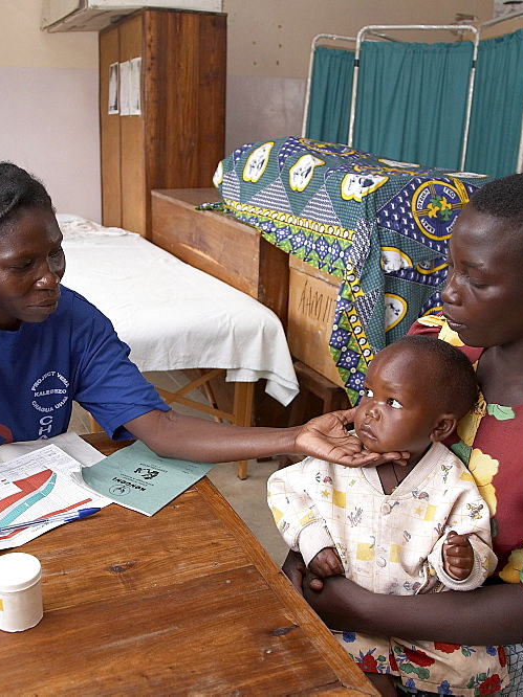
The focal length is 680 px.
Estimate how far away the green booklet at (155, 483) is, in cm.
131.9
